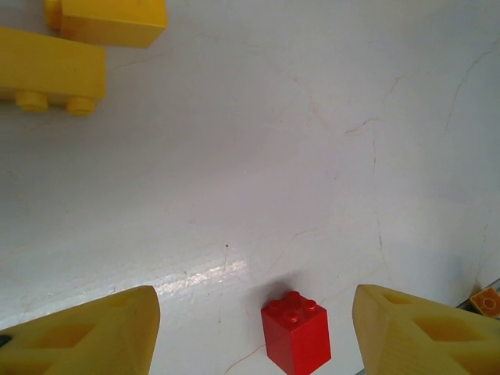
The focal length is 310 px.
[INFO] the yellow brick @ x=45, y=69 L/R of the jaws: left
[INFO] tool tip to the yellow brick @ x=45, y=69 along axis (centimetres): 4.4
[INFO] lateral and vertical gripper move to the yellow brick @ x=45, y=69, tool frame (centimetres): left: 7.3; up: 6.3
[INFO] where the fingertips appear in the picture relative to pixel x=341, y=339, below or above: above
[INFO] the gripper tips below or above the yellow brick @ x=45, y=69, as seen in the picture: below
